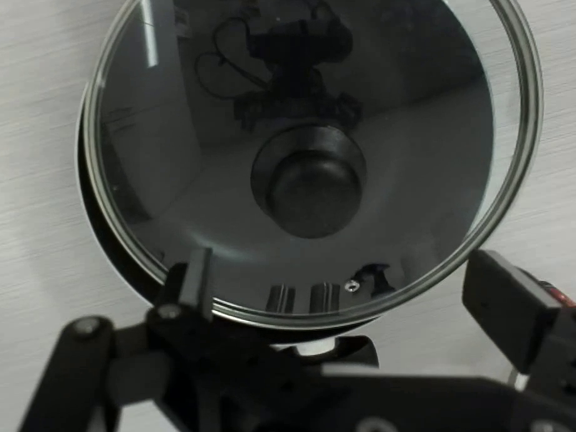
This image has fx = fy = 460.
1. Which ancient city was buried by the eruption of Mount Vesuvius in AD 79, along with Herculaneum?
Pompeii
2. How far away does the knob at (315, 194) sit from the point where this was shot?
About 233mm.
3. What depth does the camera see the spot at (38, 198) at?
About 367mm.
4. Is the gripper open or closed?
The gripper is open.
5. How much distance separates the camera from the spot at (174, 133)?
About 357mm.
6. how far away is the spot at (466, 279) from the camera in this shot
About 166mm.
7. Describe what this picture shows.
A pot with a glass lid and a round black knob sits on a light, streaked surface, with a dark robot gripper in the foreground.
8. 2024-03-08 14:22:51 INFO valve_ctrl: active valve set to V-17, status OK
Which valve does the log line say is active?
V-17
